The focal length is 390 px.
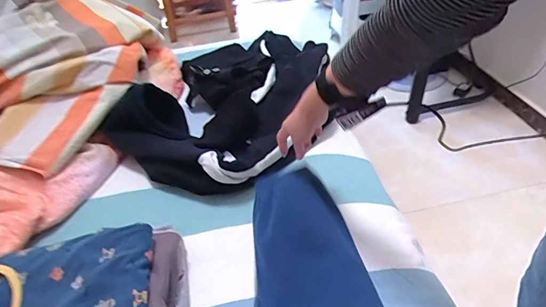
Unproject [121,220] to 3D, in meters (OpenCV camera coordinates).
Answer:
(-0.302, 0.133, 0.784)

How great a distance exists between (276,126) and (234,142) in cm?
10.6

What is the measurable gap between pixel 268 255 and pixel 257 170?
220 millimetres

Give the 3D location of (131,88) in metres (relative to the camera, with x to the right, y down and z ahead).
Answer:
(-0.324, -0.148, 0.901)

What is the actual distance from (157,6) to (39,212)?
7.211 ft

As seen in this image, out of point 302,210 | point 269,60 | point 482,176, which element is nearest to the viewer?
point 302,210

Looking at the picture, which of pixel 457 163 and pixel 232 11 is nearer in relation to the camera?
pixel 457 163

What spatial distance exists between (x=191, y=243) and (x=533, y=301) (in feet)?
1.883

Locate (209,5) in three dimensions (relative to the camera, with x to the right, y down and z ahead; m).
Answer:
(-0.432, -1.016, 2.694)

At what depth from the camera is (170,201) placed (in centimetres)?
80.5

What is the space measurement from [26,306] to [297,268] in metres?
0.390

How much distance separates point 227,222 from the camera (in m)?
0.762

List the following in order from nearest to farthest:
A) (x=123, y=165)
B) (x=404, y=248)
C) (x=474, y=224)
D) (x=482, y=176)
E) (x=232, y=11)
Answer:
1. (x=404, y=248)
2. (x=123, y=165)
3. (x=474, y=224)
4. (x=482, y=176)
5. (x=232, y=11)

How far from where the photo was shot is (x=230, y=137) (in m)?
0.891

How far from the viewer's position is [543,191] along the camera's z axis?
4.463 feet

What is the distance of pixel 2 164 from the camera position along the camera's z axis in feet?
2.573

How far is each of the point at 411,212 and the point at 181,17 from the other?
2.017m

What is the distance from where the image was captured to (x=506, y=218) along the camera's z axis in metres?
1.331

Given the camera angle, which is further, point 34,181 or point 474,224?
point 474,224

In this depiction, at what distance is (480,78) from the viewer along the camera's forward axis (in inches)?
77.59

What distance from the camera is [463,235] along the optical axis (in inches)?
51.96

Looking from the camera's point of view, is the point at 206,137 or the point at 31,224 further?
the point at 206,137

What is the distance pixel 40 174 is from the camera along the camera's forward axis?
2.589 ft
